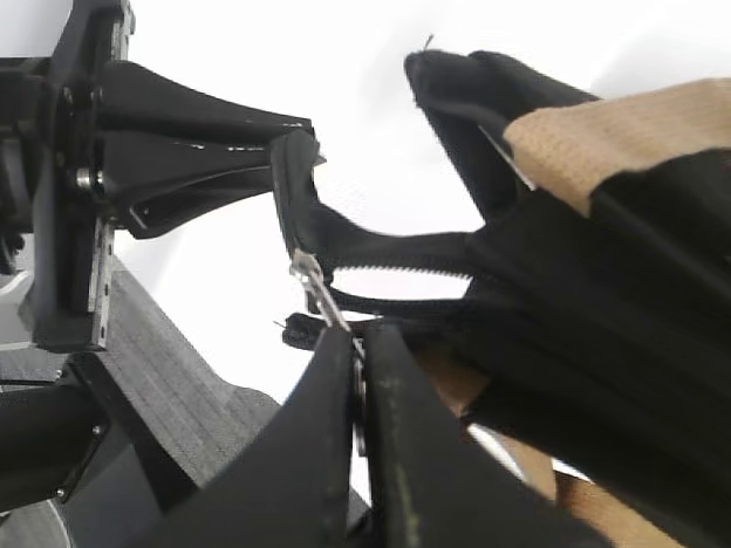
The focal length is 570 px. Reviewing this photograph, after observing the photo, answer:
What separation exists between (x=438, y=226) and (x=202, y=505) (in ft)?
0.994

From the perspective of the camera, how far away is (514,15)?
1.065 feet

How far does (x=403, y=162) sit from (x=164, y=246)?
249mm

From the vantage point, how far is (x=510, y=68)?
0.178 m

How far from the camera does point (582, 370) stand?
0.485ft

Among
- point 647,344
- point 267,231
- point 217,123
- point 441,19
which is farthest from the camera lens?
point 267,231

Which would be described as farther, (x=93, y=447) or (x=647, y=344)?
(x=93, y=447)

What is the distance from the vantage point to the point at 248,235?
449mm

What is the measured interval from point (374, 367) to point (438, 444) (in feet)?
0.080

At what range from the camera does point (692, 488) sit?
5.44 inches

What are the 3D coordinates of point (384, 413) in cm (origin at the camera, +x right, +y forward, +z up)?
(0.3, 8.6, -2.1)

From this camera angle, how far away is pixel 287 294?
0.428 meters

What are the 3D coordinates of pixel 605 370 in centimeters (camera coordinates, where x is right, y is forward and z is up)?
(5.9, 14.4, -2.4)

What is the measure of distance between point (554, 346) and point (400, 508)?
0.099 m

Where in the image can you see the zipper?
[401, 269]

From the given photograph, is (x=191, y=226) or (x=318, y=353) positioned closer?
(x=318, y=353)

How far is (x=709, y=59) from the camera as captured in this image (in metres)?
0.272

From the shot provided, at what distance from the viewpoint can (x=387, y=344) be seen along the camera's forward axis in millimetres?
107
